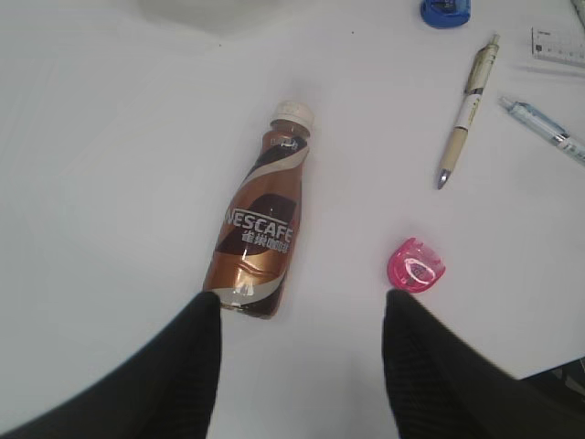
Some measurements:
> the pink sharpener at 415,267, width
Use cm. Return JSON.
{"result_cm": 4.0}
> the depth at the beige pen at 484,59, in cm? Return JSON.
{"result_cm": 38.3}
